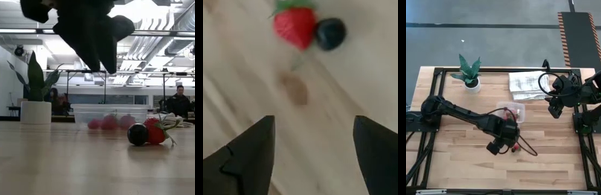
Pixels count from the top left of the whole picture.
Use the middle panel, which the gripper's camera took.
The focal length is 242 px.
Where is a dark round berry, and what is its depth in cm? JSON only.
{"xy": [330, 34], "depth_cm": 17.6}
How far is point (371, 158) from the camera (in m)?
0.087
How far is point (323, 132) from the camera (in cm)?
20.3
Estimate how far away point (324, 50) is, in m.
0.199
